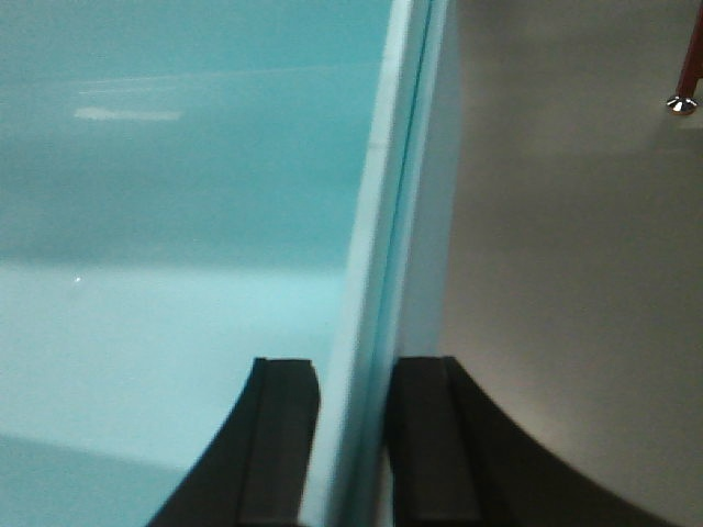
### distance from camera to the blue bin located at (166, 220)? I need it in centimeters. No need to be exact. Format: JSON
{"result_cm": 23}

